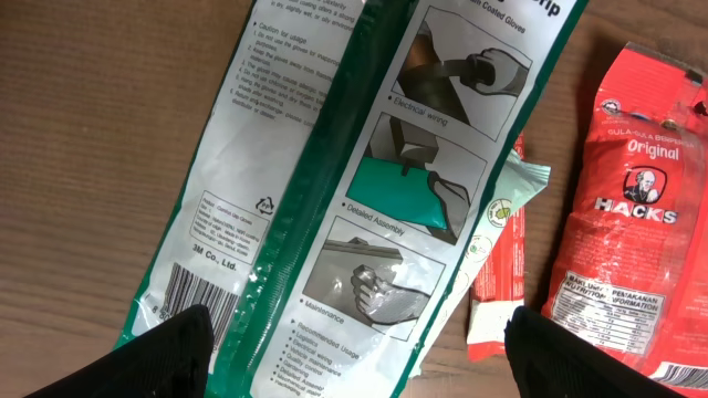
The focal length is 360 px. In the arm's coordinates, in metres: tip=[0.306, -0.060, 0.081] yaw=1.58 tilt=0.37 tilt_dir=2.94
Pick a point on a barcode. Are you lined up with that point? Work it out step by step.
Barcode: at (190, 291)
Spot straight below the gripper: (343, 268)
Gap right in the image ~ -0.068 m
Gap up in the image ~ -0.014 m
Image right, in the arm's axes = (cos(yaw), sin(yaw)) = (cos(1.58), sin(1.58)) = (-0.009, 1.000)
Image up, in the arm's axes = (-sin(yaw), cos(yaw)) = (-1.000, -0.009)
Move = gap right * image right + gap up * image up = -0.068 * (-0.009, 1.000) + (-0.014) * (-1.000, -0.009) = (0.015, -0.068) m
Goal = tip + move = (0.306, -0.060) + (0.015, -0.068) = (0.321, -0.128) m
Length of the move = sqrt(0.015**2 + (-0.068)**2) = 0.070 m
Lined up (within 0.02 m)? 0.070 >= 0.02, so no
